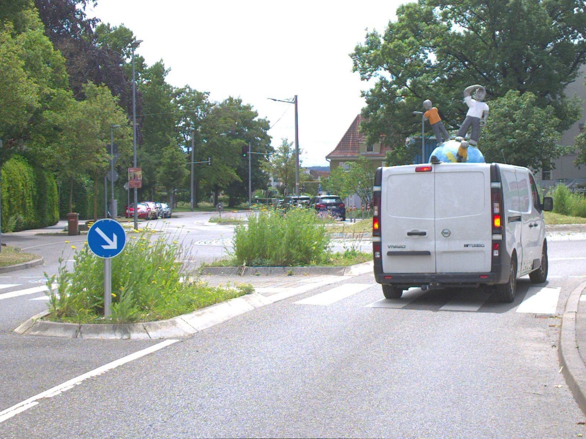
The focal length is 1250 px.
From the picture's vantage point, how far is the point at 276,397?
9.47 metres

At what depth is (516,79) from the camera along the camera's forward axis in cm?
7245

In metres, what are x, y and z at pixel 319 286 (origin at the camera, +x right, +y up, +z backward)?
(0.41, -1.06, -19.87)

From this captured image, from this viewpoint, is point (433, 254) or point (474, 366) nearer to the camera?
point (474, 366)

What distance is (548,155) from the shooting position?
65.2m

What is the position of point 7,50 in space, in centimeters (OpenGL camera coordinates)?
(-648, 382, -2838)

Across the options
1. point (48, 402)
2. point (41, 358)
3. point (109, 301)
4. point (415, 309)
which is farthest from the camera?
point (415, 309)

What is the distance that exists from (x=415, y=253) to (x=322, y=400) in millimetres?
7375

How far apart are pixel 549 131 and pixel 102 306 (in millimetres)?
52160

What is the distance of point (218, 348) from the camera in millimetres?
12234

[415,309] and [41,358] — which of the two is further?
[415,309]

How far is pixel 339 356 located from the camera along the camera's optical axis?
11.9 m

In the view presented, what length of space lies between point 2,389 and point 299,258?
1454 cm

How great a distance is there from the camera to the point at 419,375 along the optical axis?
10862 millimetres

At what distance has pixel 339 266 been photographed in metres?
23.3

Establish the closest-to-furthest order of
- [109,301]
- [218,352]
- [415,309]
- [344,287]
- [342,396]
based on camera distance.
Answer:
[342,396]
[218,352]
[109,301]
[415,309]
[344,287]

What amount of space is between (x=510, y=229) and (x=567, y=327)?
228 centimetres

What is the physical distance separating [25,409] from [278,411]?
5.74ft

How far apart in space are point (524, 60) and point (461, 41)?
3871 millimetres

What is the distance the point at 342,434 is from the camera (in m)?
8.14

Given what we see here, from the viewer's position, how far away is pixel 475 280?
16.4 m

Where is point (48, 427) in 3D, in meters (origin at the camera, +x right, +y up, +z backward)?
(-1.59, -1.34, -8.13)

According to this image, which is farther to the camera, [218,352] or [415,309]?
[415,309]
